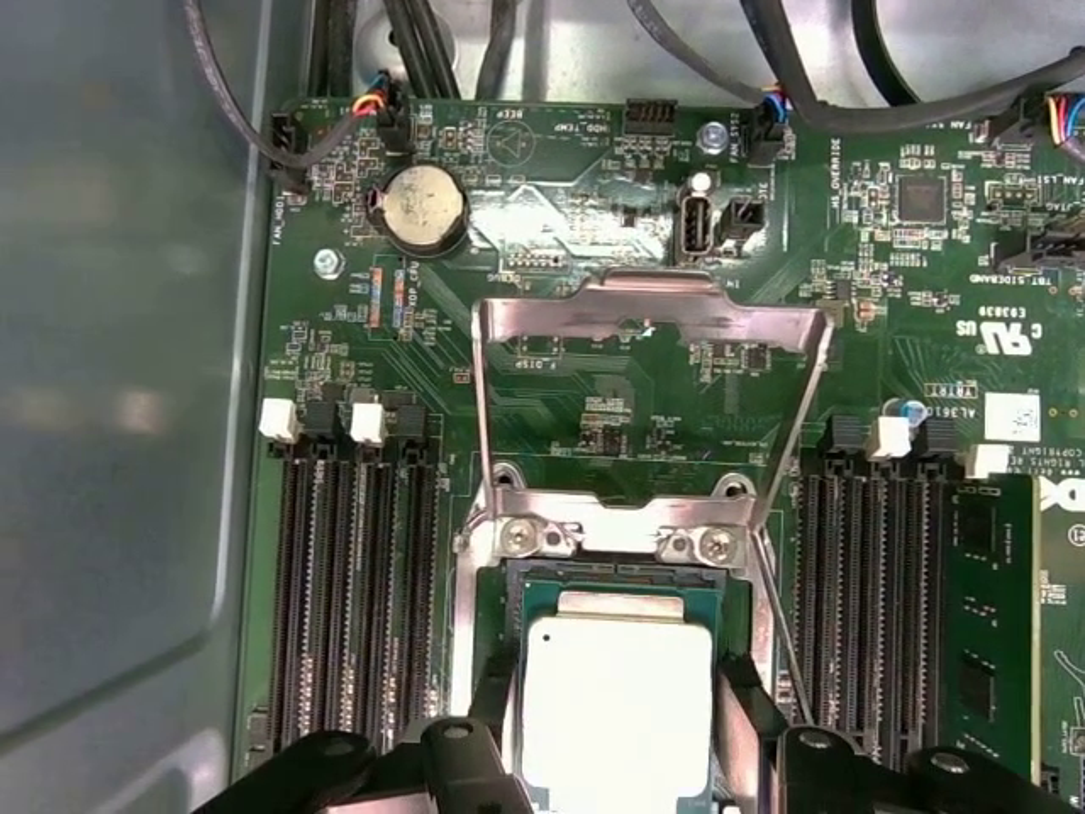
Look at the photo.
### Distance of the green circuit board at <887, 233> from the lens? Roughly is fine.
16 cm, roughly.

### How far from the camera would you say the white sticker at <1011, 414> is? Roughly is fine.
Somewhere near 16 cm.

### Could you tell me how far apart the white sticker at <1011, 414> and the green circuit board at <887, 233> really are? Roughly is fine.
Looks like 5 cm.

